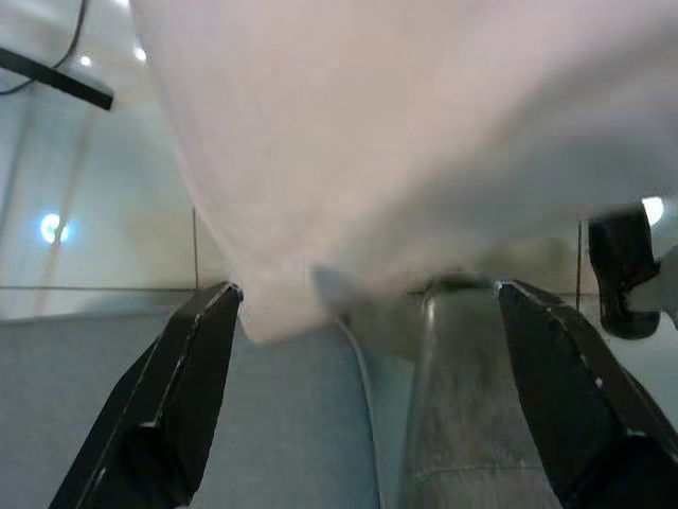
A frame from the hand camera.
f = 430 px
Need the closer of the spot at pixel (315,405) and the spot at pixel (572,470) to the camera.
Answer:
the spot at pixel (572,470)
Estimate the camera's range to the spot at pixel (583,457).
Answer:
about 0.074 metres
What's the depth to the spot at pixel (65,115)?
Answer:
about 0.818 metres
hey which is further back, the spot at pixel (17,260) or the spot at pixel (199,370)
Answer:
the spot at pixel (17,260)
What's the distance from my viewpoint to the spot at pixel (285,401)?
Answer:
about 0.333 metres
